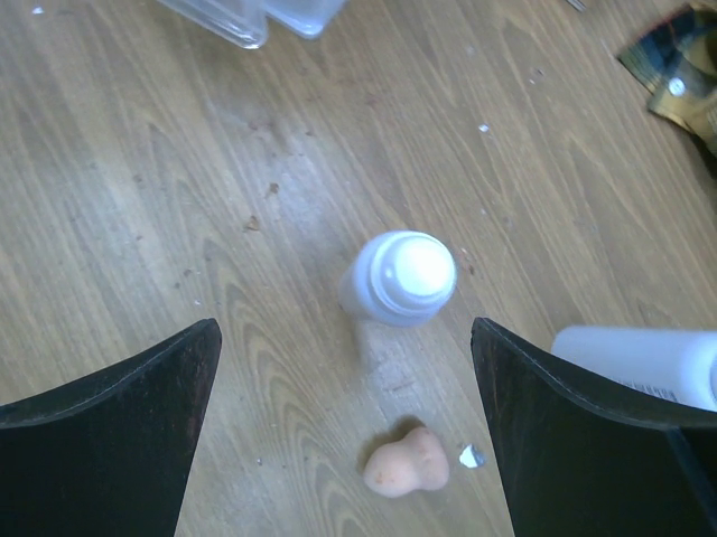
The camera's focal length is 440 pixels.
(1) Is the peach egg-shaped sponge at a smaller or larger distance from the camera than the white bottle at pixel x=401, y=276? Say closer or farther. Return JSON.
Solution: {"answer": "farther"}
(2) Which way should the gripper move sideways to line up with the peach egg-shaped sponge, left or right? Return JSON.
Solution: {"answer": "right"}
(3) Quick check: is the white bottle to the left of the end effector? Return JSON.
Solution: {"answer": false}
